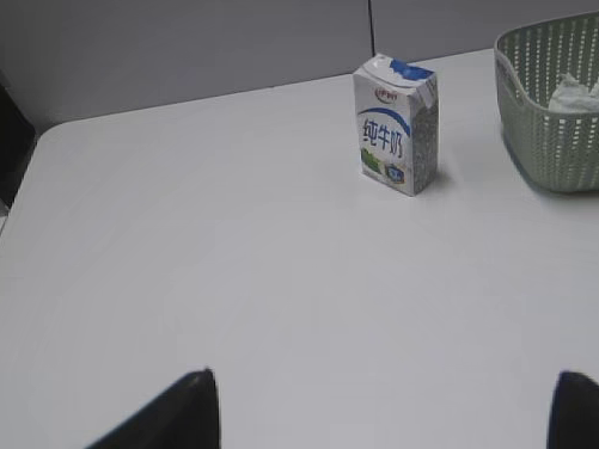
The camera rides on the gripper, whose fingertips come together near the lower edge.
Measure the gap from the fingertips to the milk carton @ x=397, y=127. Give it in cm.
39.0 cm
